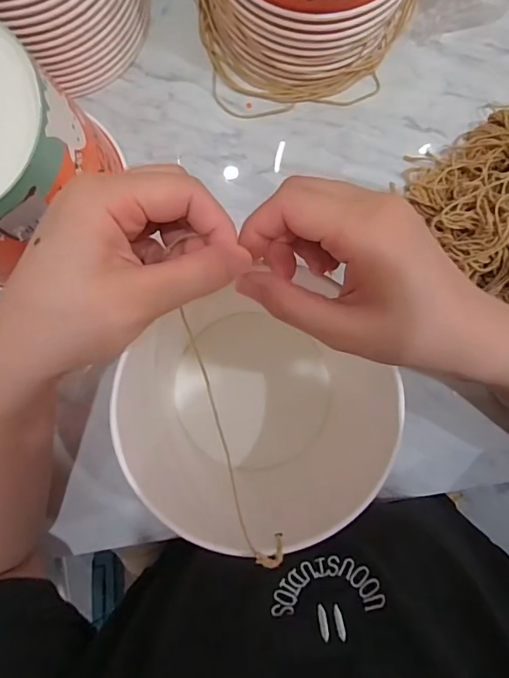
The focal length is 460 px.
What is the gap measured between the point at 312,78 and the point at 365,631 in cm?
40.8

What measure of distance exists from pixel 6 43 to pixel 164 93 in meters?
0.17

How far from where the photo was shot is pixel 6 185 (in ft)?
0.84

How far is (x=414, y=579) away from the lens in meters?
0.29

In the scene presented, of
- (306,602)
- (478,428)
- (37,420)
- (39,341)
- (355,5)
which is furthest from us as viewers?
(478,428)

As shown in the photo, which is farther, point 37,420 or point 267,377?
point 267,377

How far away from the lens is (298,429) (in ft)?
1.27

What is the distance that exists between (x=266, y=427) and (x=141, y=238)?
0.20 m

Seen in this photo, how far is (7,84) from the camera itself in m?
0.26

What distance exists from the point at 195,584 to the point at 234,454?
98 millimetres

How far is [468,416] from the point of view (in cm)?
39.7

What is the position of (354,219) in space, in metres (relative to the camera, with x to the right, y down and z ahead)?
(0.044, -0.053, 0.202)

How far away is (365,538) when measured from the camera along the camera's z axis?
0.32m

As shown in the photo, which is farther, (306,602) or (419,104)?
(419,104)

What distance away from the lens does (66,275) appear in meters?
0.19

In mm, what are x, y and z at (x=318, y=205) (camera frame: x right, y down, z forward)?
(29, -61, 209)

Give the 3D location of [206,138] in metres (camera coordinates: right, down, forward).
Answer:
(-0.042, -0.174, 0.398)

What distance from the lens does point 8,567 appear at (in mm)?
316

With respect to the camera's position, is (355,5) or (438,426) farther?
(438,426)

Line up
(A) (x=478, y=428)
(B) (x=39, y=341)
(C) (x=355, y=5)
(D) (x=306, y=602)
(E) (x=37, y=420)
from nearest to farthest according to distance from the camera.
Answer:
(B) (x=39, y=341) → (E) (x=37, y=420) → (D) (x=306, y=602) → (C) (x=355, y=5) → (A) (x=478, y=428)

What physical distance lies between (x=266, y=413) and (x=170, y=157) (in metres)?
0.23

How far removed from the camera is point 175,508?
0.901 ft

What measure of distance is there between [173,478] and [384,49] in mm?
390
